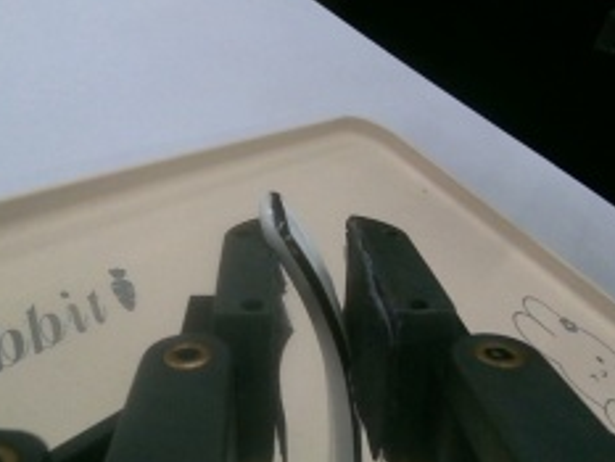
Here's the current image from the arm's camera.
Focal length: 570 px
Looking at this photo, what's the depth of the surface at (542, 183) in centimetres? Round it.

About 51 cm from the camera.

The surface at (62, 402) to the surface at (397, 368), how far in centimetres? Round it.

My estimate is 13 cm.

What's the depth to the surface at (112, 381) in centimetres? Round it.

Depth: 17 cm.

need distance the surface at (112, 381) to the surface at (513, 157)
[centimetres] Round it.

Roughly 45 cm in a straight line.

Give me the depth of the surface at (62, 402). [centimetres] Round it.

Somewhere near 16 cm.

